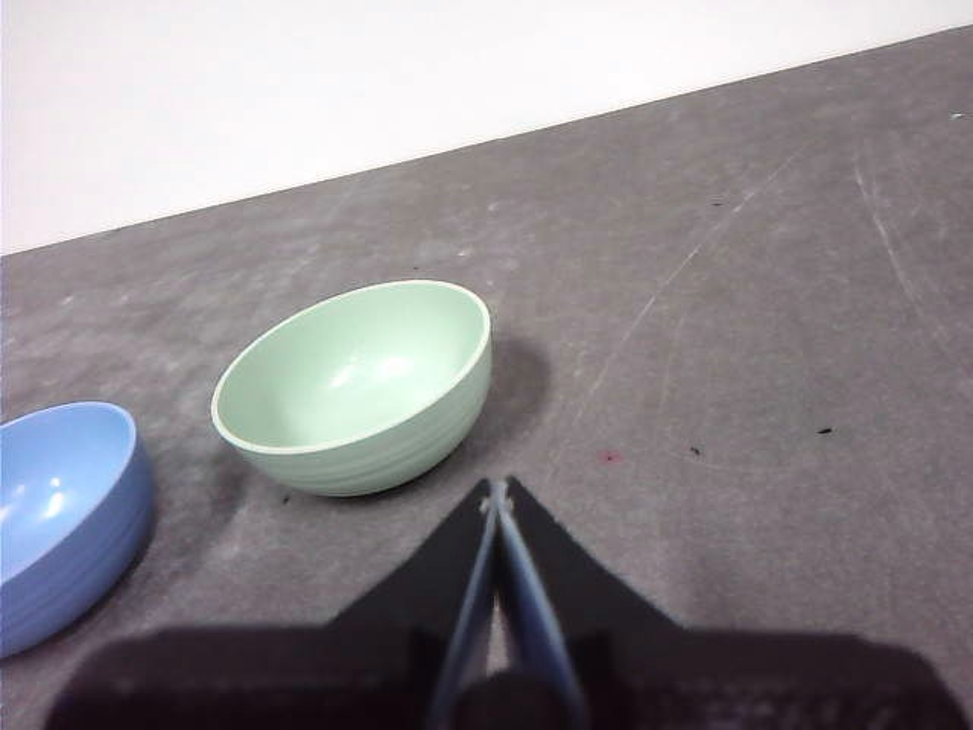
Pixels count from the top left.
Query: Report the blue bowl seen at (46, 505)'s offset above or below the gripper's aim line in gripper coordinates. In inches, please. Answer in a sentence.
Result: Move 5.1 inches down.
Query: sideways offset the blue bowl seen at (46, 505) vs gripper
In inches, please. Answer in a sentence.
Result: My estimate is 9.4 inches to the left.
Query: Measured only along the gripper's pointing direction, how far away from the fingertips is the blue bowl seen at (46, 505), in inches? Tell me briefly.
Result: Something like 8.2 inches.
